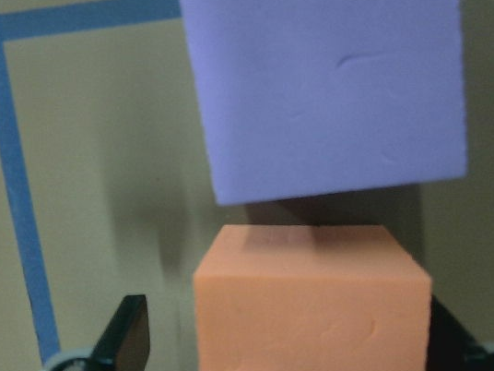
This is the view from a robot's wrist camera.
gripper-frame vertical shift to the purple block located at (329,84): 8 cm up
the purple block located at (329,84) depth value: 10 cm
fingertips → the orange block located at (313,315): 5 cm
